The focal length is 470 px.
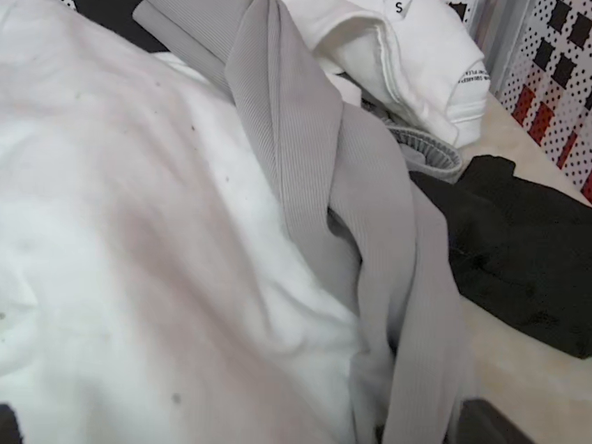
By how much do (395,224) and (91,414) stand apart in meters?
0.11

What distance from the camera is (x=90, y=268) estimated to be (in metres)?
0.11

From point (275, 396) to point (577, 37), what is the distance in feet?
1.30

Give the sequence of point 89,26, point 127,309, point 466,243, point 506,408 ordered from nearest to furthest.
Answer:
point 127,309 → point 89,26 → point 506,408 → point 466,243

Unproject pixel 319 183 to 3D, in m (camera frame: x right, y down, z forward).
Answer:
(0.007, -0.013, 0.164)

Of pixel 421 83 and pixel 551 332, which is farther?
pixel 421 83

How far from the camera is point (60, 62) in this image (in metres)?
0.16

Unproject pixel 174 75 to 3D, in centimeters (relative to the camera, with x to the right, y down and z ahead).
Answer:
(-5.0, -5.6, 18.1)

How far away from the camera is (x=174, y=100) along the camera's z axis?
17.1 centimetres

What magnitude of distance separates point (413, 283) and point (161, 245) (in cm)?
8.3

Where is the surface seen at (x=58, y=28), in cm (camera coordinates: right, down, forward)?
(-10.1, -7.7, 18.0)

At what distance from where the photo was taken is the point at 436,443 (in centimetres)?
16.1

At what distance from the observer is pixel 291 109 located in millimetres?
179

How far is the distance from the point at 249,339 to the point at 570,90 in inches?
15.02

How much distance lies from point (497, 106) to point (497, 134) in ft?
0.13

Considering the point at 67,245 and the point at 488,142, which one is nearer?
the point at 67,245

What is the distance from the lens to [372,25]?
270 millimetres

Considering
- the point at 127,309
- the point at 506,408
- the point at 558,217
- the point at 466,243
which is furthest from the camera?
the point at 558,217

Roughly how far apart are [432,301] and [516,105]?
38.5cm

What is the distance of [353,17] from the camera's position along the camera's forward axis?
25.9 cm

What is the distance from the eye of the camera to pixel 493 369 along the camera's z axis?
0.24m

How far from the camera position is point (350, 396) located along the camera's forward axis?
0.17 meters

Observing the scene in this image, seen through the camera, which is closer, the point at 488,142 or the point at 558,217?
the point at 558,217
